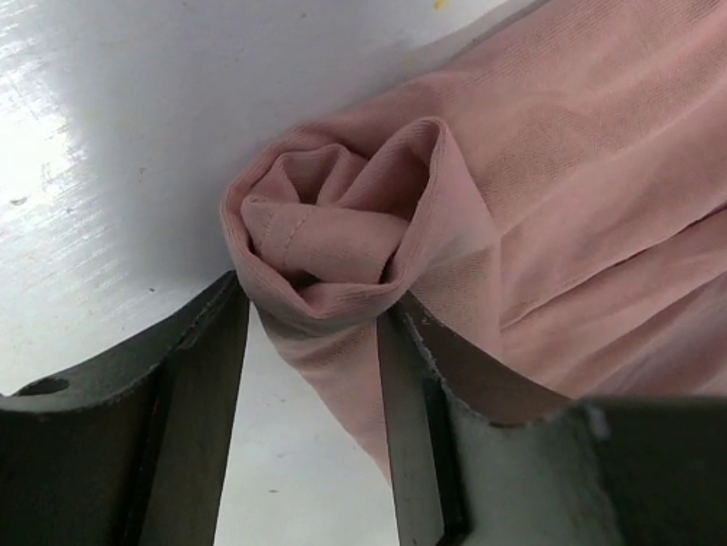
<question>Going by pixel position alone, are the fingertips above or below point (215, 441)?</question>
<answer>Above</answer>
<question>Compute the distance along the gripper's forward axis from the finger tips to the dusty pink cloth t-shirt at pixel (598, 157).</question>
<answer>2.4 cm</answer>
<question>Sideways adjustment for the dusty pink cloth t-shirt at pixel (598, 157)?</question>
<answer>Right by 7.4 cm</answer>
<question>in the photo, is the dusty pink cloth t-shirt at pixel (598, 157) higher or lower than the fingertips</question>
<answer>Higher</answer>
